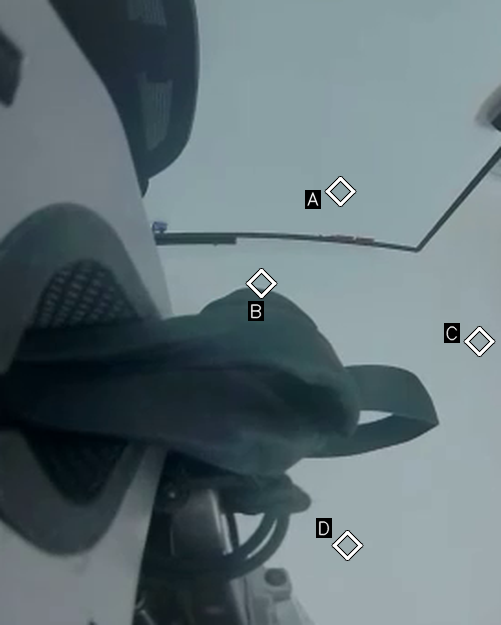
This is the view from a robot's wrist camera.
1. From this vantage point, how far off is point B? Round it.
100 cm
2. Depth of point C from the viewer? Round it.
90 cm
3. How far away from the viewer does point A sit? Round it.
67 cm
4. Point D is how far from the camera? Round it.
66 cm
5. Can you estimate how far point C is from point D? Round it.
97 cm
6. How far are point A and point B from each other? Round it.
43 cm
